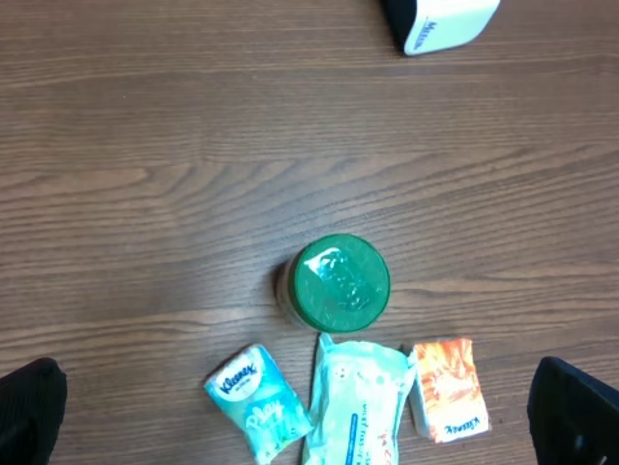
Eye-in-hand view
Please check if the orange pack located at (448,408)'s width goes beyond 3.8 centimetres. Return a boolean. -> true
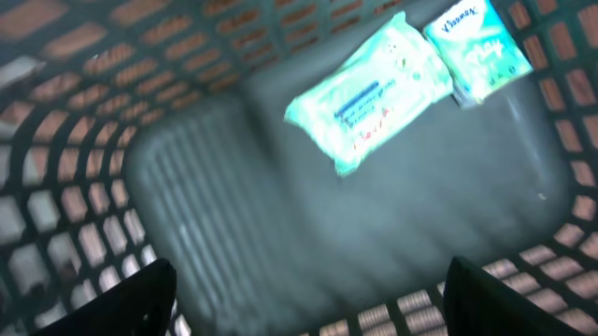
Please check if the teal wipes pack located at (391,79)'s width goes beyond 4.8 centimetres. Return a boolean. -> true
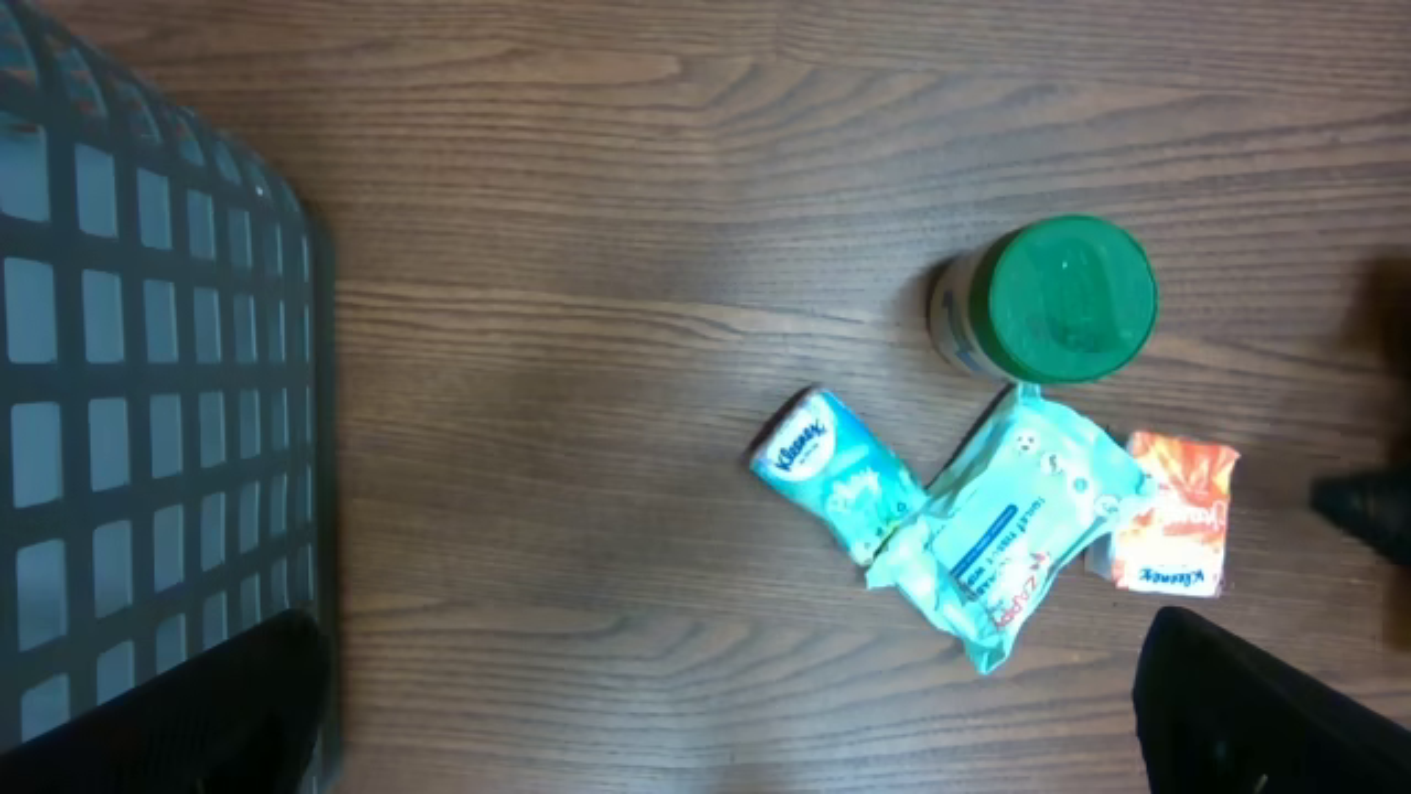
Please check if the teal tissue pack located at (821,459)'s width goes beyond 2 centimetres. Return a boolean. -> true
